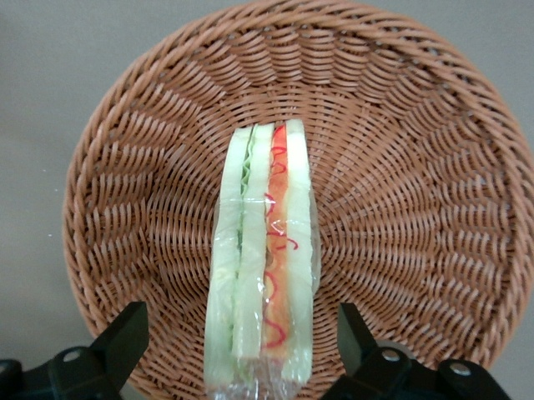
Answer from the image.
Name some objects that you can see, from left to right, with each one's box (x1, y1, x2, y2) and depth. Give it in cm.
1. brown wicker basket: [64, 0, 534, 399]; 23.1 cm
2. wrapped sandwich: [204, 120, 320, 399]; 14.6 cm

